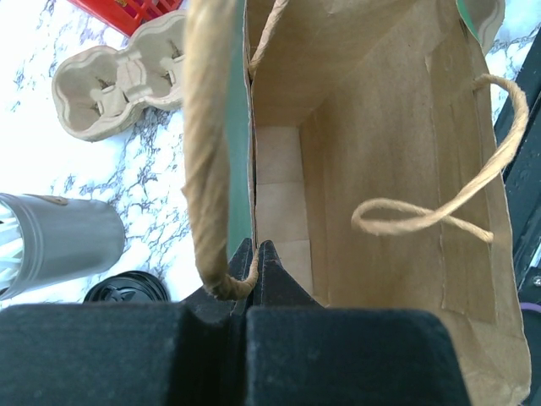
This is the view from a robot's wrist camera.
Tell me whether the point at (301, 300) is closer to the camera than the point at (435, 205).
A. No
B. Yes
B
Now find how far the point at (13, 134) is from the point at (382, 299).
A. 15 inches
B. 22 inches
B
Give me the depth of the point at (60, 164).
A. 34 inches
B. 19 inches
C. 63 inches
B
